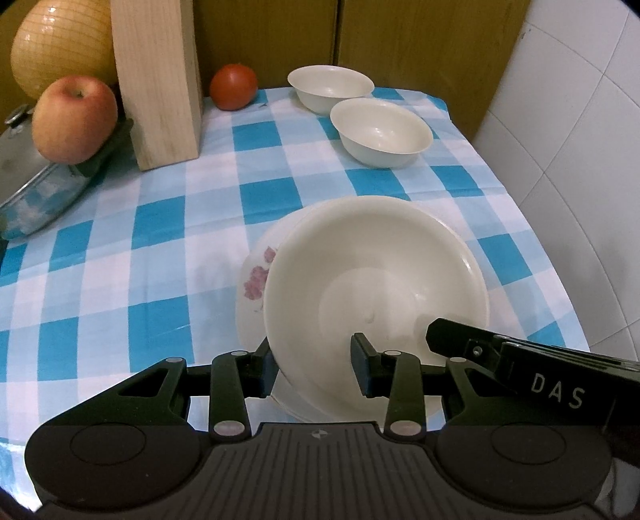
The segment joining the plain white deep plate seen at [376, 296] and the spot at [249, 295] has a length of 9 cm.
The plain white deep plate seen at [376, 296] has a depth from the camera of 17 cm.
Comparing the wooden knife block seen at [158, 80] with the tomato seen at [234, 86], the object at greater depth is the tomato.
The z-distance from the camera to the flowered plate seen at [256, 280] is 20 cm.
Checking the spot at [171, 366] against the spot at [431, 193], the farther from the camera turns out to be the spot at [431, 193].
